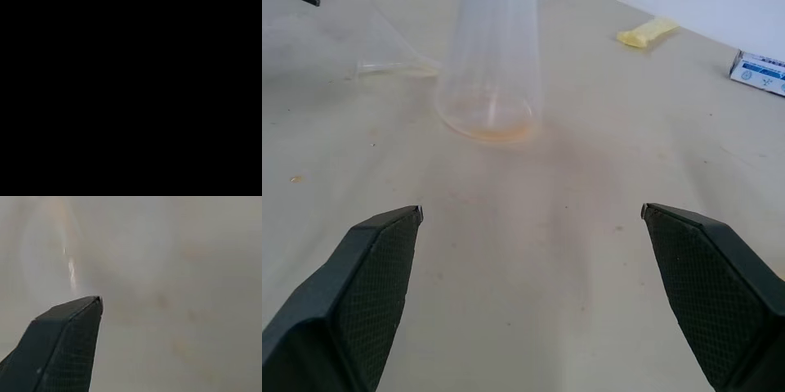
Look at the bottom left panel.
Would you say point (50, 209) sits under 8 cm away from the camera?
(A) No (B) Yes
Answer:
A
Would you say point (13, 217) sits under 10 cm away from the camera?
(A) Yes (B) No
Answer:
B
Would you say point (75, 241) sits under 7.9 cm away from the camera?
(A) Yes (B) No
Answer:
B
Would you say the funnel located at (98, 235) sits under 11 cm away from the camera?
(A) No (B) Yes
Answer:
A
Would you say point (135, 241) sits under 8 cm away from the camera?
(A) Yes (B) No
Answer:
B
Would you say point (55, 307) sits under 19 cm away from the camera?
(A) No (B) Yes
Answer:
B
